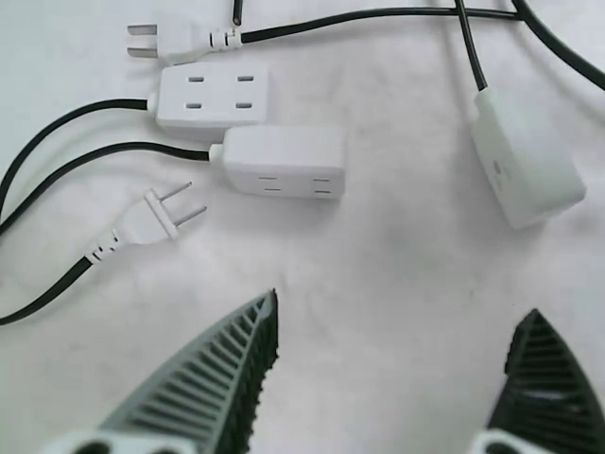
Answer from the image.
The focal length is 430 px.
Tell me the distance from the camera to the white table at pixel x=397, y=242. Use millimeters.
173
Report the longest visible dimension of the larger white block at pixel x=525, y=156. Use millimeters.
53
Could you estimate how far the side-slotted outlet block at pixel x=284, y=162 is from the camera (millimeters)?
154
